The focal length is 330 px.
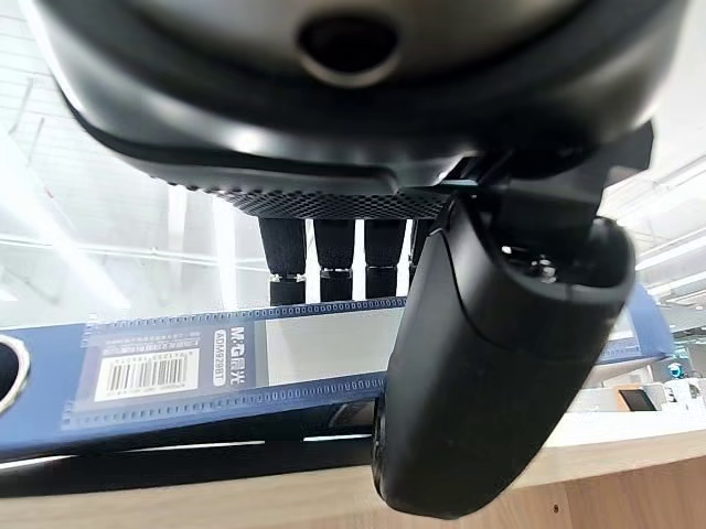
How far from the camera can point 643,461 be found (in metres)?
0.159

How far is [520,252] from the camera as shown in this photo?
56 millimetres

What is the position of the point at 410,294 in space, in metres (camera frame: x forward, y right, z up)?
(0.070, 0.009, -0.004)

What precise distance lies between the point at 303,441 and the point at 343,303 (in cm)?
4.5

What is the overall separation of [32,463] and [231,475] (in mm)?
54

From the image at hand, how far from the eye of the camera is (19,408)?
8.4cm

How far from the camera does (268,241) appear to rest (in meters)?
0.127

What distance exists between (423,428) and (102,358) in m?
0.091

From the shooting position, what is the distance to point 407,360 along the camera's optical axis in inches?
2.69

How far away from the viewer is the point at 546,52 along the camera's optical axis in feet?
0.134

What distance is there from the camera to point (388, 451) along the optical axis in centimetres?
7.7

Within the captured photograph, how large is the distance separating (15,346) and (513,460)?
0.436ft

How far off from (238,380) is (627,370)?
0.148m

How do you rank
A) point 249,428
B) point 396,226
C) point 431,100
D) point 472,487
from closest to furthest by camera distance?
1. point 431,100
2. point 472,487
3. point 249,428
4. point 396,226

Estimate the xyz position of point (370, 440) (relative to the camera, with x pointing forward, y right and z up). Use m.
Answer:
(0.102, 0.000, -0.050)

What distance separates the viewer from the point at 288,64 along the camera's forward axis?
0.143 ft

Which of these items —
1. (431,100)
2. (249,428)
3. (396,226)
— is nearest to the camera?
(431,100)

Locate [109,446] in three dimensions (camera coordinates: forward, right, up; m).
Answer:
(0.087, -0.067, -0.044)

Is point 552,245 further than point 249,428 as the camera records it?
No

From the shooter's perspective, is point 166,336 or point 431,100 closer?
point 431,100

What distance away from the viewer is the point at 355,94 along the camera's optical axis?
0.046 metres

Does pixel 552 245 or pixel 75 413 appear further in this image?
pixel 75 413
